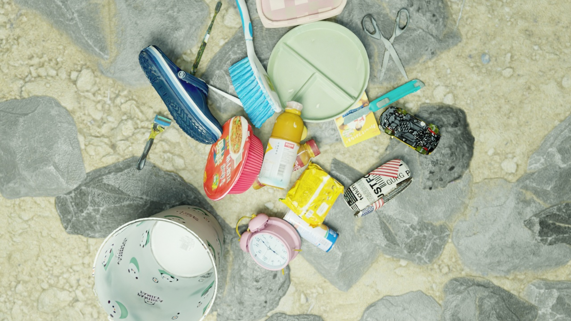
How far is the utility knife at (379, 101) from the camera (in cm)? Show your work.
Edges: (343, 122), (423, 82)
True size across the view ≈ 20.2 cm
Apparent size = sqrt((423 - 343)^2 + (122 - 82)^2) = 89 px
Focal length ≈ 410 px
Distance = focal length * true size / apparent size = 410 * 20.2 / 89 = 93.1 cm
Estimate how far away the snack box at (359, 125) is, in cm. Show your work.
Edges: (363, 92), (379, 134)
True size across the view ≈ 10.4 cm
Apparent size = sqrt((379 - 363)^2 + (134 - 92)^2) = 45 px
Distance = focal length * true size / apparent size = 410 * 10.4 / 45 = 94.8 cm
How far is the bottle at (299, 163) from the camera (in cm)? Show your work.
Edges: (254, 189), (315, 142)
True size across the view ≈ 17.7 cm
Apparent size = sqrt((315 - 254)^2 + (189 - 142)^2) = 77 px
Distance = focal length * true size / apparent size = 410 * 17.7 / 77 = 94.2 cm
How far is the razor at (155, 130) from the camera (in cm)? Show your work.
Edges: (161, 116), (140, 170)
True size across the view ≈ 13.7 cm
Apparent size = sqrt((161 - 140)^2 + (170 - 116)^2) = 58 px
Distance = focal length * true size / apparent size = 410 * 13.7 / 58 = 96.8 cm
